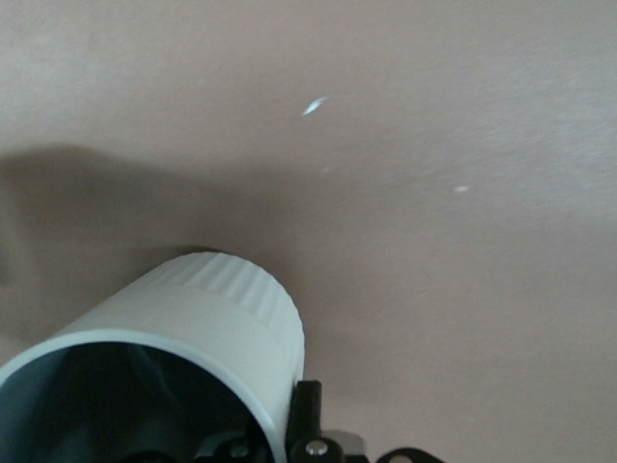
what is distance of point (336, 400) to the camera 23.5 cm.
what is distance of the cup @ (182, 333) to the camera 13.3 cm.
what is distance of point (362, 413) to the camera 23.5 cm.
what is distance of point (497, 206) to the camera 21.4 cm.
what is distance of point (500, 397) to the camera 22.6 cm.
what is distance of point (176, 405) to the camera 21.9 cm.
